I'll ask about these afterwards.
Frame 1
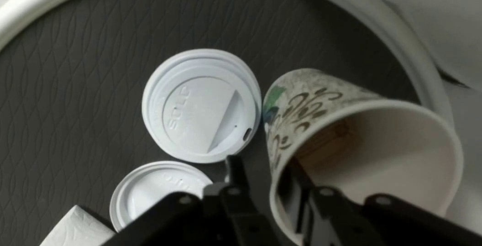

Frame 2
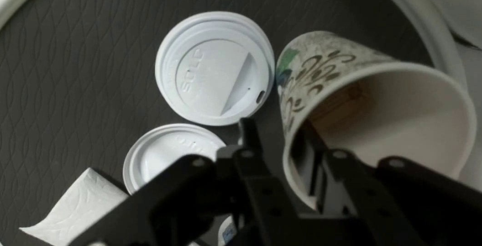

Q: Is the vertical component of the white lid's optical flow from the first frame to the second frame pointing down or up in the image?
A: up
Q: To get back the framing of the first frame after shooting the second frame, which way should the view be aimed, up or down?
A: up
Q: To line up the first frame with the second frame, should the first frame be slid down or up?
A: up
